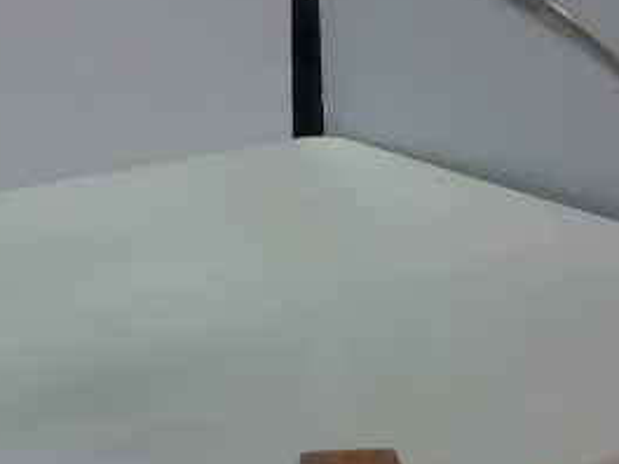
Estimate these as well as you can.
What's the range from the camera to pixel (606, 207), in cm? Looks like 76.1 centimeters.
Depth estimate for pixel (155, 422), please. Report lengths in cm. Around 51.5 centimeters.
How far is pixel (606, 207) to pixel (552, 439), in cm? Somewhere around 28.2 centimeters.
Does pixel (524, 223) fall at a range of less than 30 centimeters from the camera? no
Which one's further back, pixel (48, 420) or pixel (273, 83)? Pixel (273, 83) is deeper.
depth from camera for pixel (552, 439)
Report lengths in cm. It's roughly 50.0 centimeters from the lens.
Estimate the camera's range to pixel (521, 331). Report lengths in cm. It's 60.2 centimeters away.
